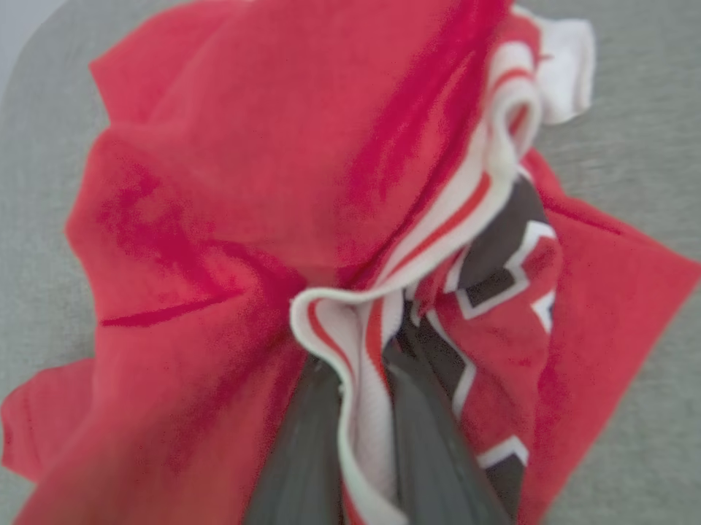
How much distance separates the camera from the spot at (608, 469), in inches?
Roughly 4.3 inches.
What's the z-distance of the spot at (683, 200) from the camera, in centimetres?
I'd estimate 11.8 centimetres.
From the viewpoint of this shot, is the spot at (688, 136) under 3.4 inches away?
No.
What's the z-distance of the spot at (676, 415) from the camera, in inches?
Around 4.2 inches.
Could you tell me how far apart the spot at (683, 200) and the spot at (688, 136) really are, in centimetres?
2.6 centimetres
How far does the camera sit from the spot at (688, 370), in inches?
The camera is 4.3 inches from the spot at (688, 370).
